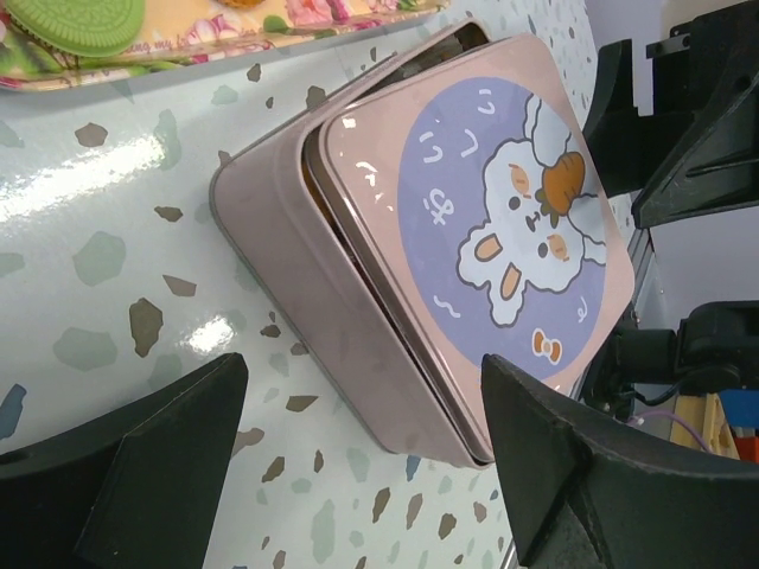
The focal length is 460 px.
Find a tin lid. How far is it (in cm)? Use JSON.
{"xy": [467, 200], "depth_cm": 20.8}
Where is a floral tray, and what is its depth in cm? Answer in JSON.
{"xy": [198, 32], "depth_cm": 18.5}
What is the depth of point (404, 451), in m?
0.23
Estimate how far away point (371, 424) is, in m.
0.23
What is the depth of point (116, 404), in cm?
15.7
